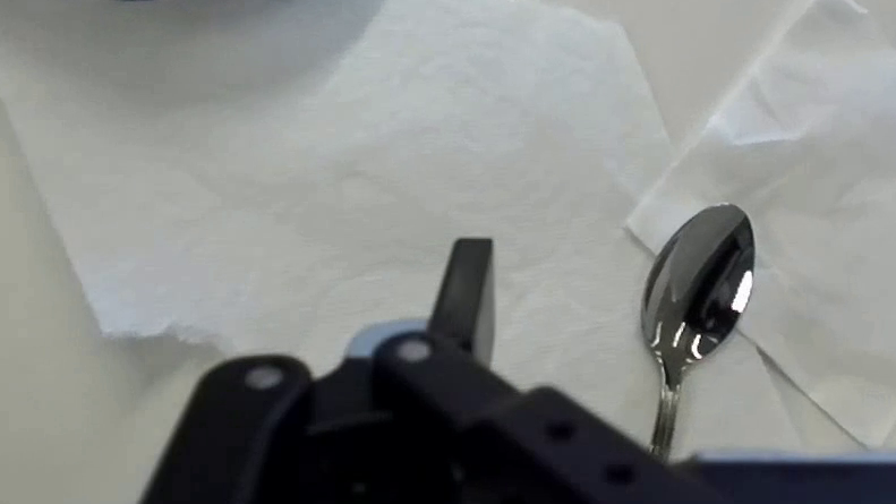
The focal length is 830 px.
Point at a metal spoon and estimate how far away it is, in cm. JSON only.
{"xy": [701, 275], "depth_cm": 26.9}
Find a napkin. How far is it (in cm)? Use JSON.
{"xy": [837, 147], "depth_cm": 29.9}
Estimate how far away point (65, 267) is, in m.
0.231
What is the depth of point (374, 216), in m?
0.255
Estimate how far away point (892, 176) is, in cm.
30.6
